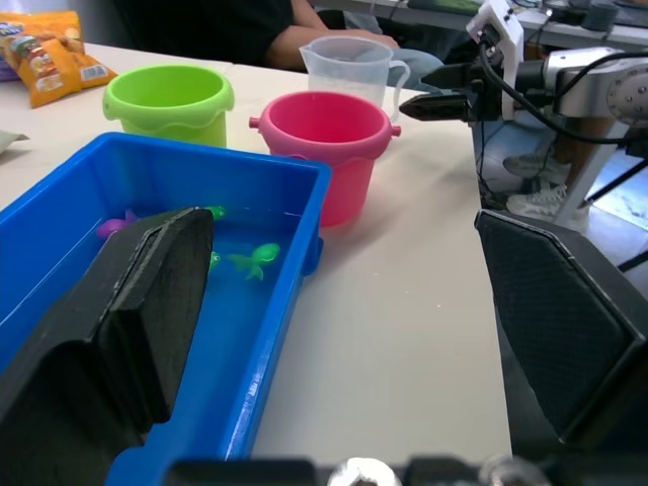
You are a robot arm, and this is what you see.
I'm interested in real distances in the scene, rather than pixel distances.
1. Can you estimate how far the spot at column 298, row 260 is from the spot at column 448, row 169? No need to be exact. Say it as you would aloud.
two hundred eighty-three millimetres
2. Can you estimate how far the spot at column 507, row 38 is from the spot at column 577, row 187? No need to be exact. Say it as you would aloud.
one thousand ninety-four millimetres
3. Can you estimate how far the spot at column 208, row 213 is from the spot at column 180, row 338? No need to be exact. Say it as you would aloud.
thirty-one millimetres
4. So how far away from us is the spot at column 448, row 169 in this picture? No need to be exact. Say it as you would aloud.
four hundred forty-nine millimetres
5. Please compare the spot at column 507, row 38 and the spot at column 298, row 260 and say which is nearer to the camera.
the spot at column 298, row 260
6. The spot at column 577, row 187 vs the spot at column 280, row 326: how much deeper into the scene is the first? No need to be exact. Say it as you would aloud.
one thousand fifty-seven millimetres
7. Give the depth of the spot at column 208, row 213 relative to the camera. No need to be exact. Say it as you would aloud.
ninety-two millimetres
